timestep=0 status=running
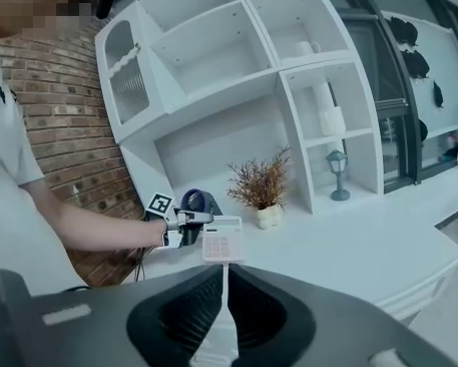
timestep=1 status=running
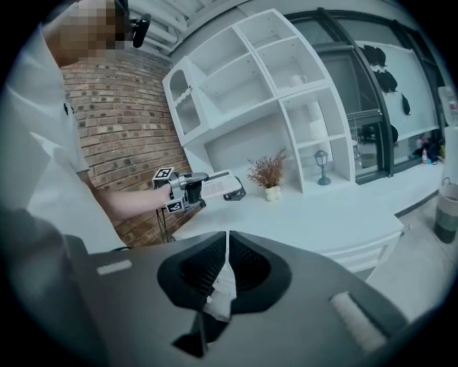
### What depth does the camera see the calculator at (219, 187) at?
334 mm

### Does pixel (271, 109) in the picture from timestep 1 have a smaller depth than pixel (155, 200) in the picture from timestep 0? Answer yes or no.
No

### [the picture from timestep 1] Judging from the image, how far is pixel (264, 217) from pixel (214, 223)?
270 mm

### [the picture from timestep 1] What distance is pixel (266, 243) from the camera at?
76 mm

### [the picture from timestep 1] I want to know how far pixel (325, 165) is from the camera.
453 mm

